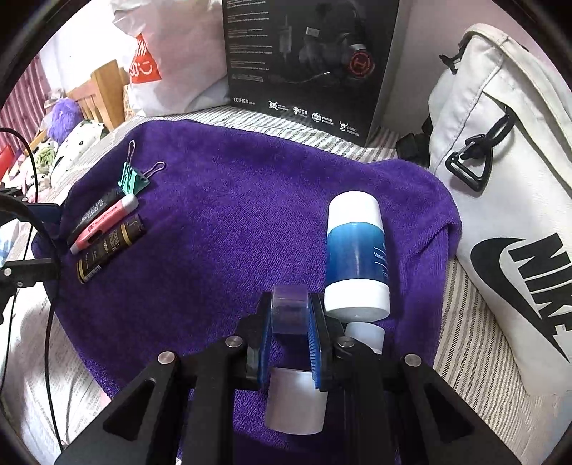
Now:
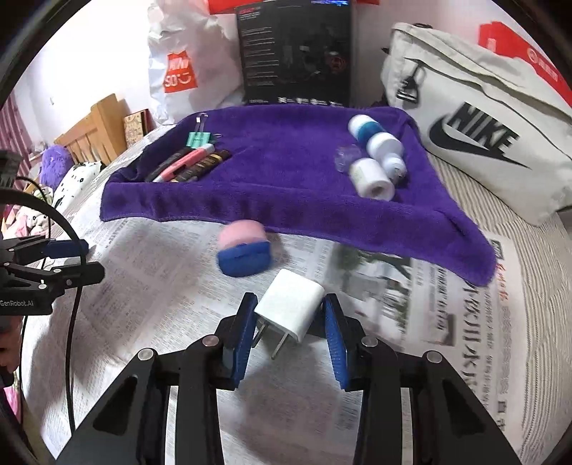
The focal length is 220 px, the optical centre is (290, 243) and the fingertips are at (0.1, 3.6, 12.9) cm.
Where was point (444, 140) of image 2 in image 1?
[492, 274]
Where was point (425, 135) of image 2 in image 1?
[467, 249]
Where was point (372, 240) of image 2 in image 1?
out of view
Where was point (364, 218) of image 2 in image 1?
out of view
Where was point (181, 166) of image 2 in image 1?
[96, 232]
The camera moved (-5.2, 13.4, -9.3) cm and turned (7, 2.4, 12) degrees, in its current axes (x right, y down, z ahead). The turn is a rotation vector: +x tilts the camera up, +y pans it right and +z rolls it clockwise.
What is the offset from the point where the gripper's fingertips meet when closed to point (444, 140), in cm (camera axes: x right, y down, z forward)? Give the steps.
Same point in image 1: (492, 274)
Lens distortion: too large to triangulate
Estimated depth ≈ 20.7 cm
Right of the camera ≈ 19.5 cm
Down from the camera ≈ -13.0 cm
From the fingertips = (right, down, depth) - fingertips = (19.5, -13.0, 20.7) - (0.1, 3.6, 12.9) = (19.4, -16.6, 7.8) cm
If I closed now, would that point be between the fingertips? no
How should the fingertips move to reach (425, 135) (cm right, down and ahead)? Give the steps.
Same point in image 1: (467, 249)
Lens distortion: too large to triangulate
Estimated depth ≈ 22.4 cm
Right of the camera ≈ 17.8 cm
Down from the camera ≈ -14.2 cm
From the fingertips = (right, down, depth) - fingertips = (17.8, -14.2, 22.4) - (0.1, 3.6, 12.9) = (17.7, -17.8, 9.5) cm
If I closed now, would that point be between the fingertips? no
